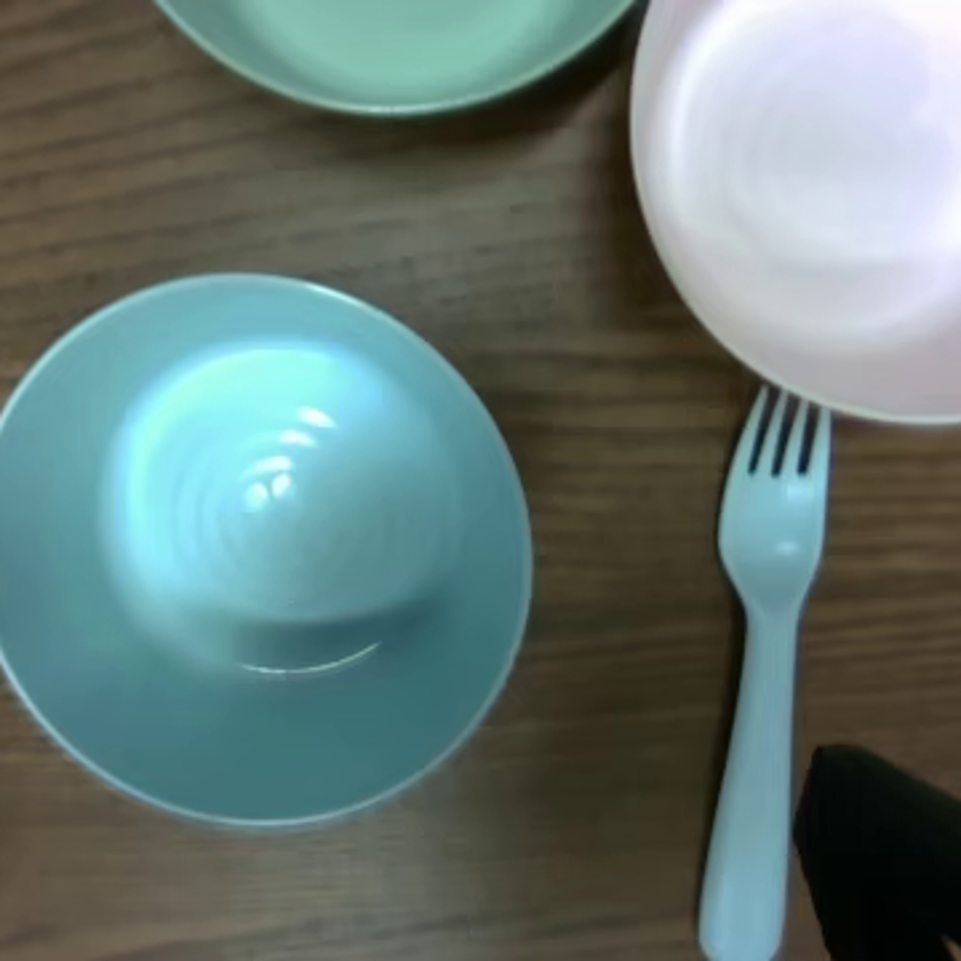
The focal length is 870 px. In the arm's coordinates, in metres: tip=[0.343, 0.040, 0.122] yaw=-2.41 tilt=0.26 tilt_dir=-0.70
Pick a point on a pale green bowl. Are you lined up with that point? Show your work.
Pale green bowl: pixel (377, 57)
Spot straight below the gripper: (396, 527)
Gap right in the image ≈ -0.005 m
Gap up in the image ≈ 0.115 m
Image right, in the arm's axes = (cos(yaw), sin(yaw)) = (cos(-2.41), sin(-2.41)) = (-0.744, -0.668)
Image up, in the arm's axes = (-sin(yaw), cos(yaw)) = (0.668, -0.744)
Move = gap right * image right + gap up * image up = -0.005 * (-0.744, -0.668) + 0.115 * (0.668, -0.744) = (0.081, -0.082) m
New position = tip + move = (0.343, 0.040) + (0.081, -0.082) = (0.424, -0.042) m
Length of the move = sqrt(0.081^2 + (-0.082)^2) = 0.115 m
Lined up (within 0.02 m)? 0.115 >= 0.02, so no
